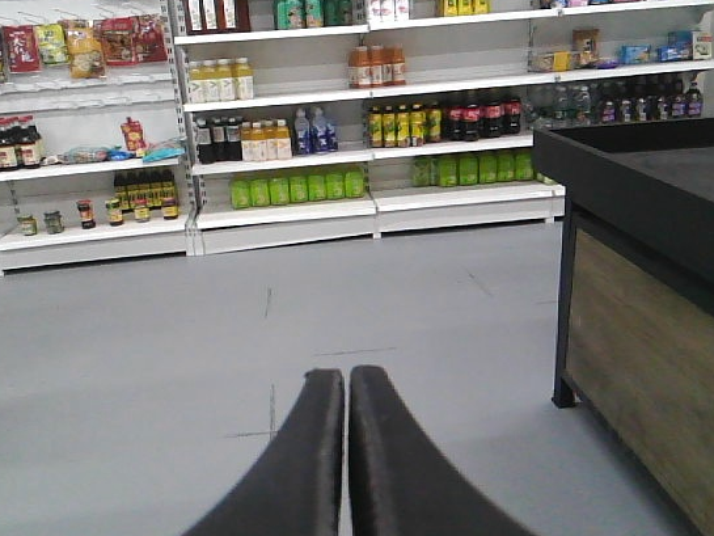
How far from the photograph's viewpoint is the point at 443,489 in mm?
88

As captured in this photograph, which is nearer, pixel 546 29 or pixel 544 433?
pixel 544 433

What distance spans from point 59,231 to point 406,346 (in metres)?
1.935

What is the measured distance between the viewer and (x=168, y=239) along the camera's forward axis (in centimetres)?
313.9

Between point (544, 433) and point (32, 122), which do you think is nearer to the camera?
point (544, 433)

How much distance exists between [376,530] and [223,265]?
3.038 metres

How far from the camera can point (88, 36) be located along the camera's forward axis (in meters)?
3.106

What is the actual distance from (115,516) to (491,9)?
2898mm

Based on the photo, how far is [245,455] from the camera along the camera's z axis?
5.543ft

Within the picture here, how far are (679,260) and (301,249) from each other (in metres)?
2.285

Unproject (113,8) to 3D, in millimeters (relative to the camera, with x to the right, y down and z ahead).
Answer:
(-1187, -1266, 3121)

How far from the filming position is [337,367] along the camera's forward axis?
82.32 inches

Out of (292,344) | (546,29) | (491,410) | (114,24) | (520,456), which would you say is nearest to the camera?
(520,456)

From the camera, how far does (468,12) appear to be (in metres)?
3.121

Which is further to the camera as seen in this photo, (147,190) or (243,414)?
(147,190)

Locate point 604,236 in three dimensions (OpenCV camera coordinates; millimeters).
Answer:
(534, -68, 1421)

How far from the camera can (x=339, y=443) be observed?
0.358ft

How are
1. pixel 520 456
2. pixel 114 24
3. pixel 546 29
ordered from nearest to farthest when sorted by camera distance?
pixel 520 456, pixel 114 24, pixel 546 29

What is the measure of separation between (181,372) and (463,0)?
218.1cm

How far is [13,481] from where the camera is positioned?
1643mm

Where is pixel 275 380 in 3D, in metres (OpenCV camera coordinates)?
(-0.256, 0.354, 2.035)

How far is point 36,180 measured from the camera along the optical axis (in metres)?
3.286

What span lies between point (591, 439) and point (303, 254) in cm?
174.6
